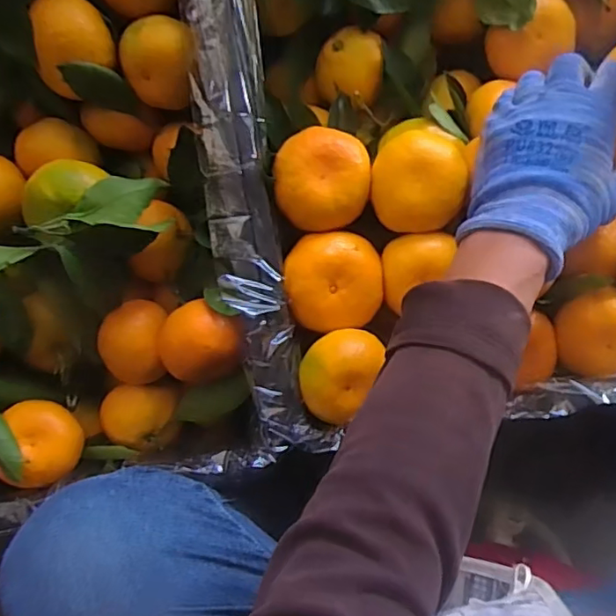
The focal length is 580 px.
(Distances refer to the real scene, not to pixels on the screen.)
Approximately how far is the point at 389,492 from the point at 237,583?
0.437ft

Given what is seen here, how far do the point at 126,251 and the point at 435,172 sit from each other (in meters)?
0.237

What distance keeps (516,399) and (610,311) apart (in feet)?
0.292

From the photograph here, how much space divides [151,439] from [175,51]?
0.300 metres

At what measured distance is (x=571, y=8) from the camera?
48.4 centimetres

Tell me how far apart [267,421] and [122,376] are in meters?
0.134

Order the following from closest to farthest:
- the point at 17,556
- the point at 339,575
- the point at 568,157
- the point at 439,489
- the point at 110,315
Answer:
the point at 339,575 < the point at 439,489 < the point at 17,556 < the point at 568,157 < the point at 110,315

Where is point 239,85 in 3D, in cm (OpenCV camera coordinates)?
(-4.7, -15.1, 41.7)

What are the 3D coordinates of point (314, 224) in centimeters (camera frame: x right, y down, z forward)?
(0.5, -5.8, 42.6)

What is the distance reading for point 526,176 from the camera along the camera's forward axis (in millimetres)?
376

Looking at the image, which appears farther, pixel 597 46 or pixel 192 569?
pixel 597 46

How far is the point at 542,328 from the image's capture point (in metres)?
0.430

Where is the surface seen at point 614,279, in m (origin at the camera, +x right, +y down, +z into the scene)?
(0.216, -0.019, 0.413)

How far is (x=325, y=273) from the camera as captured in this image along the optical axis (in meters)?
0.421

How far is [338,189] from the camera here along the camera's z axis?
1.373 feet

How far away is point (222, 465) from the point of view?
16.59 inches

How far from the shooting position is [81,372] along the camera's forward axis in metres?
0.489

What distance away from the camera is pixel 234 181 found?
0.422 m

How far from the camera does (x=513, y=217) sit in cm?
35.8

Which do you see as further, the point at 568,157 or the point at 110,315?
the point at 110,315

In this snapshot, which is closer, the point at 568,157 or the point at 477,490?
the point at 477,490

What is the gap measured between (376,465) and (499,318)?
11.0 cm

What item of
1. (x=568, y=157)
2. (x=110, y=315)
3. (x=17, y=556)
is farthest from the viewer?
(x=110, y=315)
